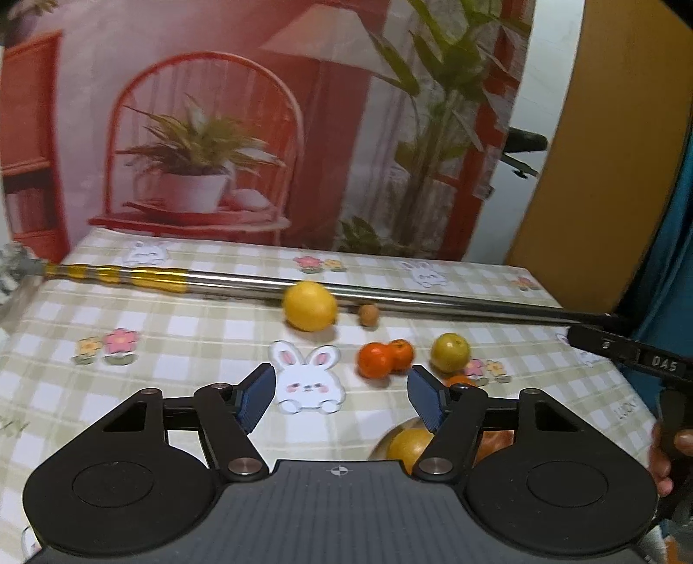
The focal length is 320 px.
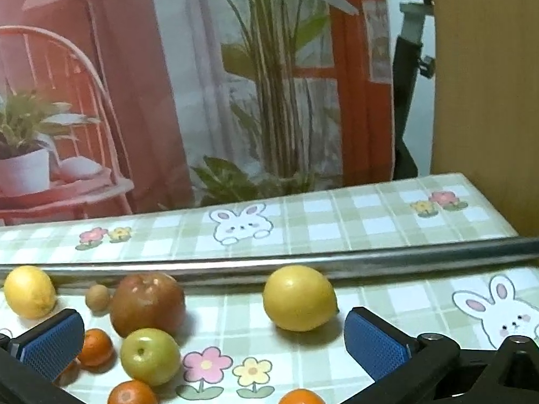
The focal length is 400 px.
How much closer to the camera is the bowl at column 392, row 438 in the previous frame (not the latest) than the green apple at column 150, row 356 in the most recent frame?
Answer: 4.5 cm
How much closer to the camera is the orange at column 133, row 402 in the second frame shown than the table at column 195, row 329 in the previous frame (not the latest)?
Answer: 6.6 cm
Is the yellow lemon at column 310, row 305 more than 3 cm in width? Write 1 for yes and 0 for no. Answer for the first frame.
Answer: 1
